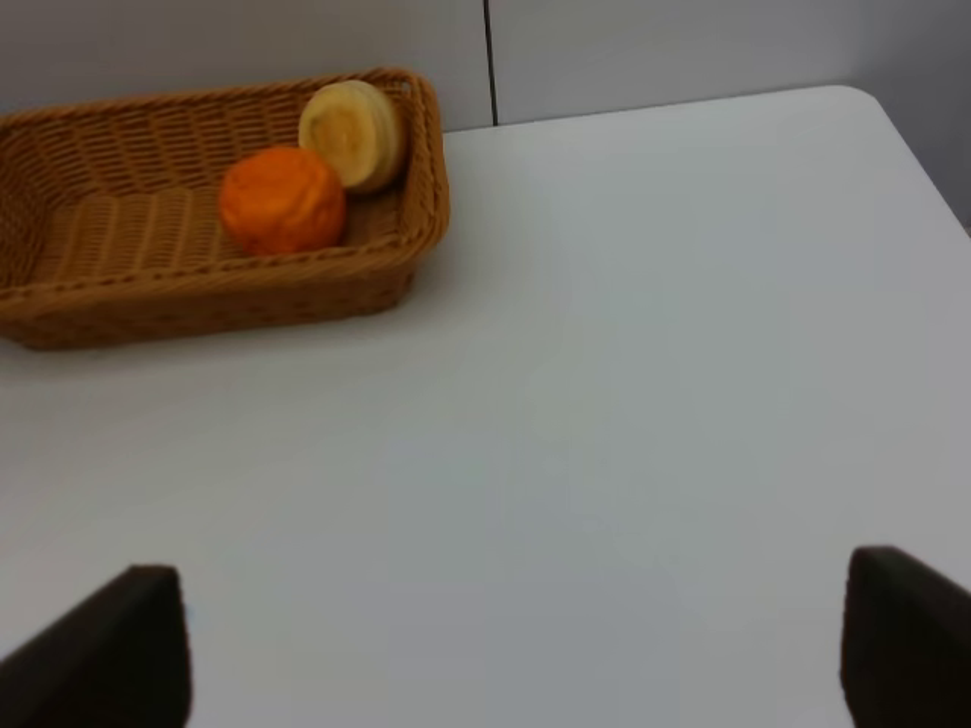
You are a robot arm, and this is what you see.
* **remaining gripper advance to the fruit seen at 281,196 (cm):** 42.9
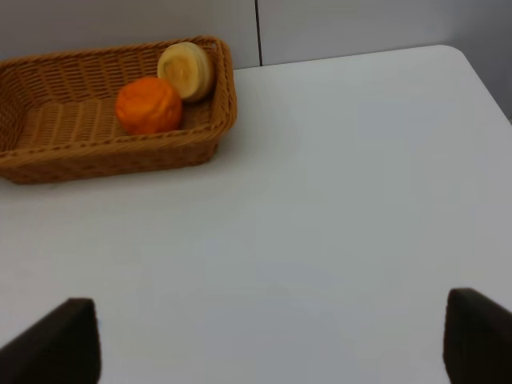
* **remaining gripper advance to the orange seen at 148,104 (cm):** 42.7
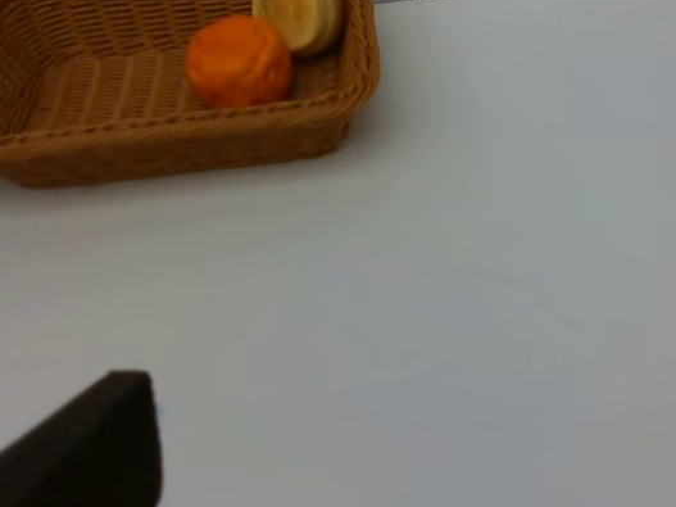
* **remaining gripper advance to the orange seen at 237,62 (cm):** 42.6
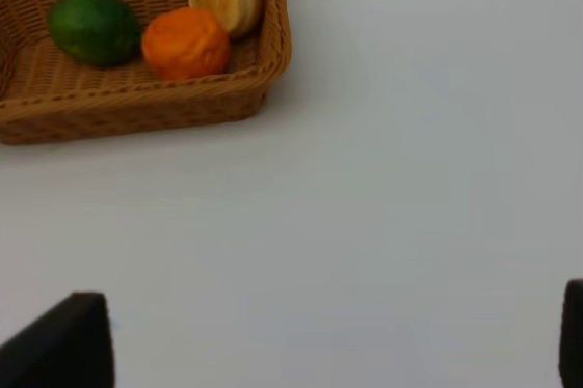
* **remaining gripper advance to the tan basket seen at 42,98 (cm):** 36.7
